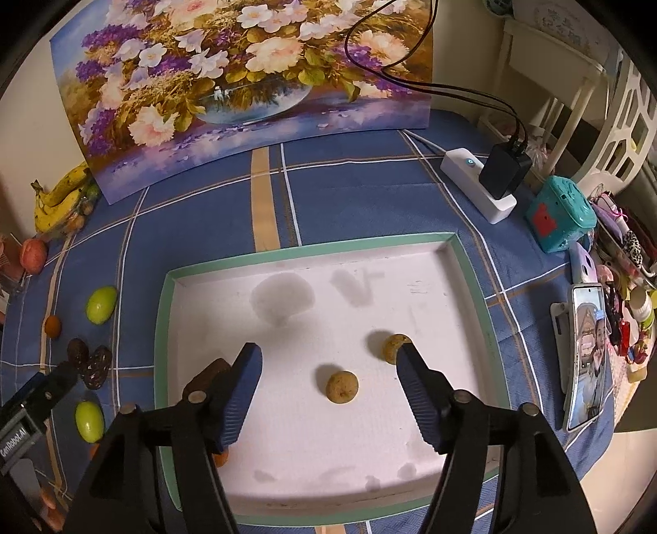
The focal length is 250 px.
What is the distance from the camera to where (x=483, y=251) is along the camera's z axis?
241 millimetres

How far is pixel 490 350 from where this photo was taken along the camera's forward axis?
181 millimetres

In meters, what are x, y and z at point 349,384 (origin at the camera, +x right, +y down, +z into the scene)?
(0.016, 0.075, 0.174)

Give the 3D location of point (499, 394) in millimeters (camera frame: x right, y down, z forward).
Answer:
(148, 96, 163)

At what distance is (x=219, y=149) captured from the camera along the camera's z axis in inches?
12.50

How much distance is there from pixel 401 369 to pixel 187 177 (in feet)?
1.253

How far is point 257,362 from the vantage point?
0.342 ft

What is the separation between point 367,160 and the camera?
309mm

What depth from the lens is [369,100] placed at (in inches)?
11.89

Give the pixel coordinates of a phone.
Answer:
[587, 353]

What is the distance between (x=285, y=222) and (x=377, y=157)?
0.165 metres

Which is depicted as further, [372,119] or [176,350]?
[372,119]

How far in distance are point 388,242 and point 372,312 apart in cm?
6.6

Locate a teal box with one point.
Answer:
[563,218]

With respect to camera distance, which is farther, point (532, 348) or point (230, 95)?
point (230, 95)

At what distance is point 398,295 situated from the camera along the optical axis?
22.6cm

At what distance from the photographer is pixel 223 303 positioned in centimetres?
22.7

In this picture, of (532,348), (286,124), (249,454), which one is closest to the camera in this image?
(249,454)

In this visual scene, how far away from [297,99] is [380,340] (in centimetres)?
33.0

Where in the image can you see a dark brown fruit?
(210, 372)
